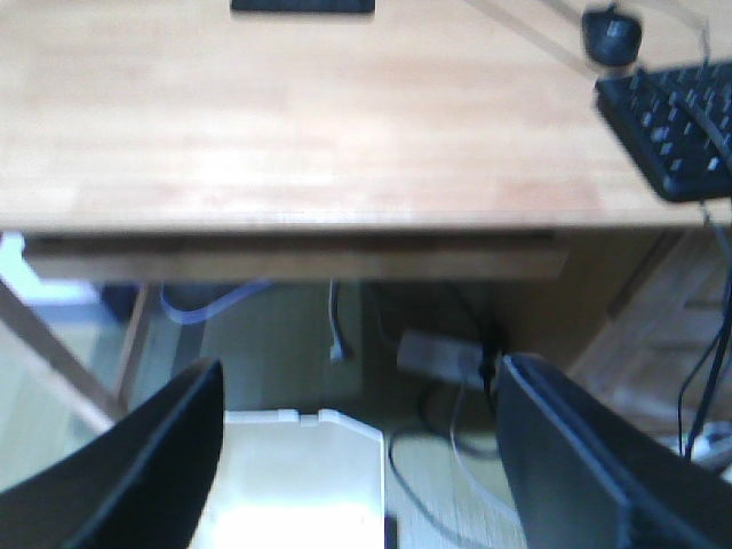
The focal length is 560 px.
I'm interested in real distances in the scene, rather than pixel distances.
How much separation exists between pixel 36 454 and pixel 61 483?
3.929 feet

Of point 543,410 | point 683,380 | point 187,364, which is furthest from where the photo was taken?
point 187,364

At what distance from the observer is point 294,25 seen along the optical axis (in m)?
0.658

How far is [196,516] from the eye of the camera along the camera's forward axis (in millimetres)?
97

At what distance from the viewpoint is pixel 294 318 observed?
4.148ft

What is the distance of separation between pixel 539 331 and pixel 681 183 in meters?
0.479

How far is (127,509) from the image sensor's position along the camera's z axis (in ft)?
0.225

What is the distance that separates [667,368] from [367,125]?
56.4cm

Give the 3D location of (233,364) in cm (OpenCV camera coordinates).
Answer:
(-28.5, 23.0, 120.6)

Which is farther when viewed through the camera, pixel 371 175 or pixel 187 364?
pixel 187 364

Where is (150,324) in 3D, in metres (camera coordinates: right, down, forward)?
(-0.476, 0.149, 1.244)

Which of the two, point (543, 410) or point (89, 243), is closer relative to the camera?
point (543, 410)

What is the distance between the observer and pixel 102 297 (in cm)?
113.5

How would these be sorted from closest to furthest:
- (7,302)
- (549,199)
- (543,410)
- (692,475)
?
(692,475)
(543,410)
(549,199)
(7,302)

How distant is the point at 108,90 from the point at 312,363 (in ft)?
2.473

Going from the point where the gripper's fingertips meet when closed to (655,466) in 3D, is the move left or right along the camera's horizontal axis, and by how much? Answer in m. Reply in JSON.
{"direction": "right", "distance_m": 0.038}

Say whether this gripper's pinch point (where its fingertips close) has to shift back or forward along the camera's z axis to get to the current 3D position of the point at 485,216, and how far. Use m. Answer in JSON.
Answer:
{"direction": "forward", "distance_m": 0.378}

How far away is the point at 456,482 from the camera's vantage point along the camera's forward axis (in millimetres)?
1088

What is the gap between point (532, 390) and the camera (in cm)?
10.0

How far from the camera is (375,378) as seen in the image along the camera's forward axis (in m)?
1.202

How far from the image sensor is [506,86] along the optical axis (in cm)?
60.1

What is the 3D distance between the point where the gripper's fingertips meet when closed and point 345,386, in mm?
1098

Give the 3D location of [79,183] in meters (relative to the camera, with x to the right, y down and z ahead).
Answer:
(-0.257, -0.065, 0.508)

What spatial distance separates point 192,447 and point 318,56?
1.930 ft

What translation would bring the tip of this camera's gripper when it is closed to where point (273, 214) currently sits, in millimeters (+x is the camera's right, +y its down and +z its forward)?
(-82, -67, 374)

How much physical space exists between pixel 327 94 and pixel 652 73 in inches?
12.63

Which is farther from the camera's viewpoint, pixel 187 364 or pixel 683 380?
pixel 187 364
